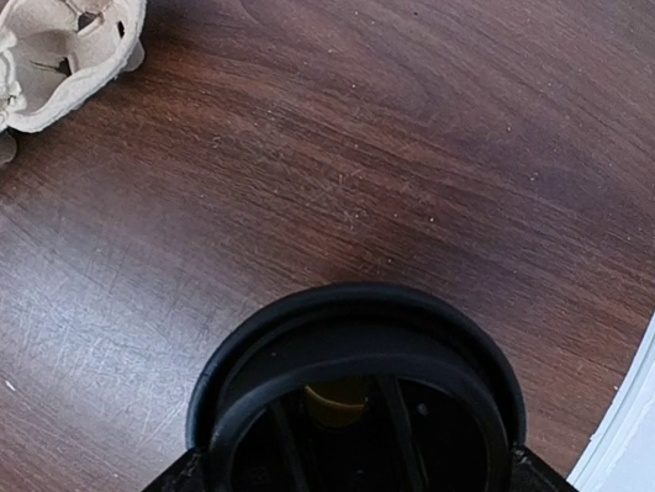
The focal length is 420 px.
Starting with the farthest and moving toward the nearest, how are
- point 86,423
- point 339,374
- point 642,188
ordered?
point 86,423 → point 642,188 → point 339,374

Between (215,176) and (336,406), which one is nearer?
(336,406)

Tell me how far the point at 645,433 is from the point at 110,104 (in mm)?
405

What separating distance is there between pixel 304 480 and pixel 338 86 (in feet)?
0.594

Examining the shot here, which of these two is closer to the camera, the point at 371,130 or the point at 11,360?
the point at 371,130

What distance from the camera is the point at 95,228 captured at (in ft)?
0.717

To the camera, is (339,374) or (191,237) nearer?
(339,374)

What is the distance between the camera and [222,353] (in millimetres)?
102

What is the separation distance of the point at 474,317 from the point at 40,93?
0.275m

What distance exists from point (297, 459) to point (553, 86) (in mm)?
220

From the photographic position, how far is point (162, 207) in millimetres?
215

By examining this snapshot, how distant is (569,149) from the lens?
0.199m

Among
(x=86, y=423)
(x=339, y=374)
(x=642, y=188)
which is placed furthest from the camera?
(x=86, y=423)

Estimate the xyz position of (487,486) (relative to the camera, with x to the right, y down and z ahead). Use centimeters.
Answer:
(3.9, 5.9, 8.6)

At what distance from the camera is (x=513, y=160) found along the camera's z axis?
0.661 ft

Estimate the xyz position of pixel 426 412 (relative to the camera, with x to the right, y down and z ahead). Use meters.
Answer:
(0.023, 0.039, 0.091)

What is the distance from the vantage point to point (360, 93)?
0.205 m

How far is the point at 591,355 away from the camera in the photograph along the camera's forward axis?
0.665 ft

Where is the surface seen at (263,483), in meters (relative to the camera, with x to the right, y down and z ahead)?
(-0.017, 0.059, 0.093)

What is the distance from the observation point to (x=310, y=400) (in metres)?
0.094

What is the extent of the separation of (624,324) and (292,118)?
8.78 inches

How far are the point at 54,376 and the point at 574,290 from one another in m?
0.322

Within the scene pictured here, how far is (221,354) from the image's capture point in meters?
0.102
